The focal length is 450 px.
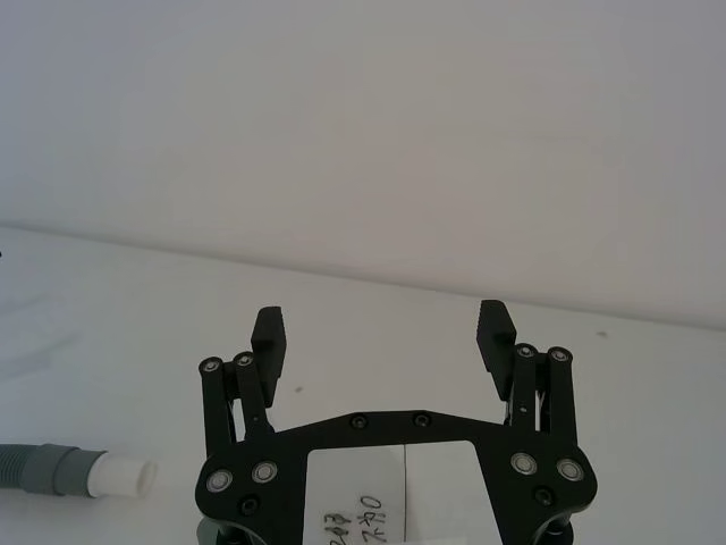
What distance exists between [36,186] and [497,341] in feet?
1.715

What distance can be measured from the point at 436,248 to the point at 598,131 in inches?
6.56

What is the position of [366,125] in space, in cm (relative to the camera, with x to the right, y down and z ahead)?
(0.2, -12.5, 37.7)

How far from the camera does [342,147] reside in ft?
1.286

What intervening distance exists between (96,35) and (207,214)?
177 millimetres

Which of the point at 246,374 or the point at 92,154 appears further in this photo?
the point at 92,154

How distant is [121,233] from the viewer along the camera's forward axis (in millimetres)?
491

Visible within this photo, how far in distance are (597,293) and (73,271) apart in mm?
501

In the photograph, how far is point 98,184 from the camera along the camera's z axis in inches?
18.26

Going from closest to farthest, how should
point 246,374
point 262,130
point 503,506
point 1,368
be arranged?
point 503,506 → point 246,374 → point 1,368 → point 262,130

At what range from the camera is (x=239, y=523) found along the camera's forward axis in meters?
0.095

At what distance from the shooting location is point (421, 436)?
0.371 ft

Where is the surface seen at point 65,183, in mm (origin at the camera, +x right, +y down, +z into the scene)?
(-317, -94, 467)

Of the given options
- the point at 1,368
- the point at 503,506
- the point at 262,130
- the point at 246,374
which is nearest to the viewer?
the point at 503,506

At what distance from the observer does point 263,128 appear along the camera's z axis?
39.7cm

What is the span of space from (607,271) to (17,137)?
590 mm

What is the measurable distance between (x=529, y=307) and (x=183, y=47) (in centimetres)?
38.5

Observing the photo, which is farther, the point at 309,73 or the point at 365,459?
the point at 309,73

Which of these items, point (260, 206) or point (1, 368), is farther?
point (260, 206)

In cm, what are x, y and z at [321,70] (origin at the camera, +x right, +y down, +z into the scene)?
(-3.5, -16.3, 36.0)

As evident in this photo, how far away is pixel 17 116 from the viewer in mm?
430

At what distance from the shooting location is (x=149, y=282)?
414 mm

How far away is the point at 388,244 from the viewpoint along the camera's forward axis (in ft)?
1.433
